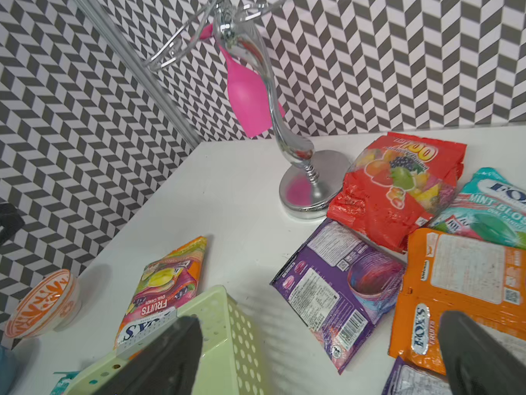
can u tell if the chrome stand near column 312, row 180 is left or right of gripper
[A] left
[B] right
B
Robot, how far are your fingertips from the red bag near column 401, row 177?
[A] 0.584 m
[B] 0.305 m
B
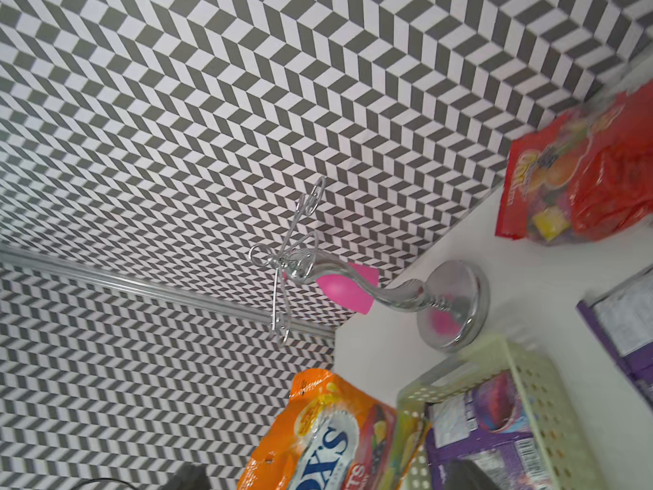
can u tell if the red candy bag near column 594, row 171 is left or right of gripper
[A] left
[B] right
B
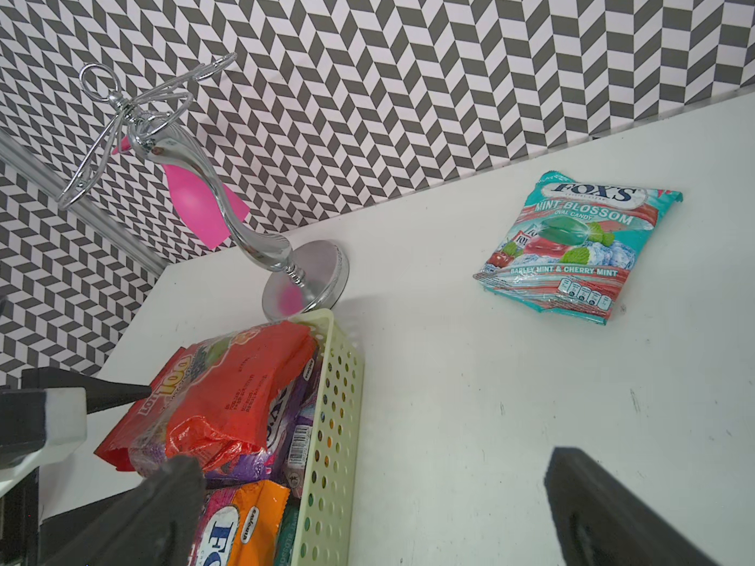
can u tell if the basket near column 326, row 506 is left or right of gripper
[A] left
[B] right
A
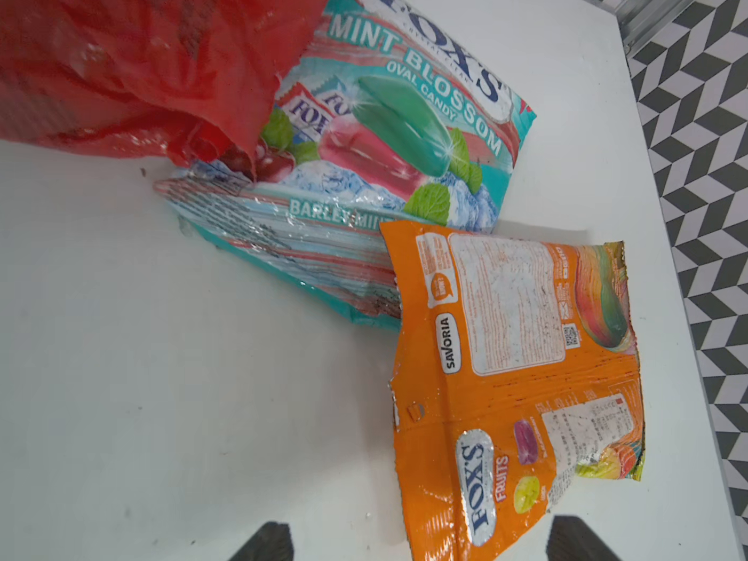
can u tell if the red bag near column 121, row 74 is left or right of gripper
[A] left
[B] right
A
